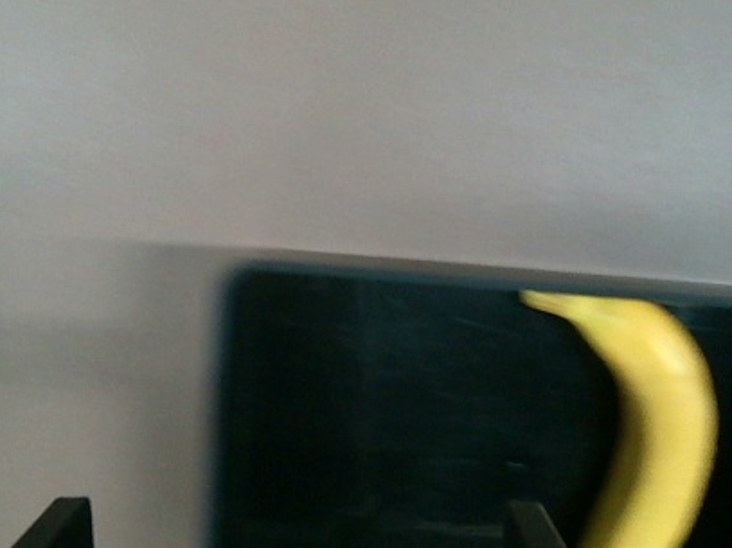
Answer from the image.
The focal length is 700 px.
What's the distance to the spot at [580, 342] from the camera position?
Depth: 0.379 m.
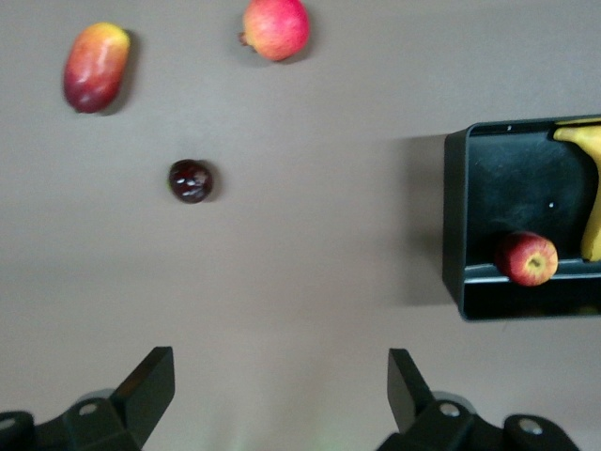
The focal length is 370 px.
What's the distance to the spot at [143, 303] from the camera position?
Depth: 0.583 m.
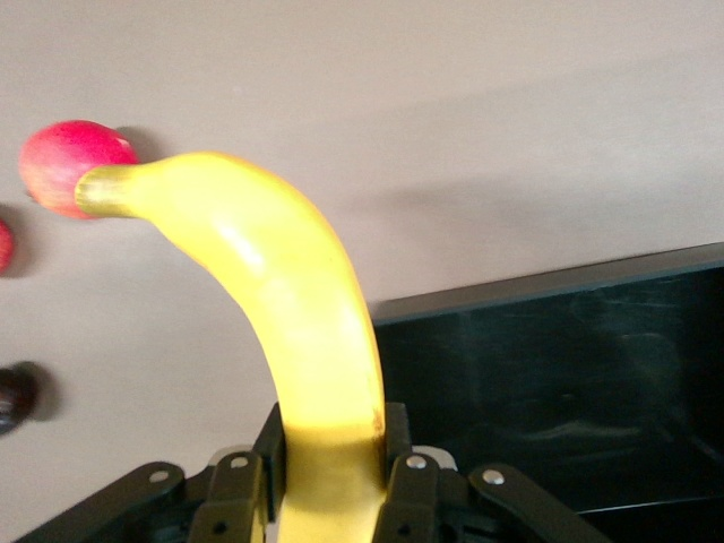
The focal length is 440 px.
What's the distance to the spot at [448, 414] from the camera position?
Depth: 0.387 m.
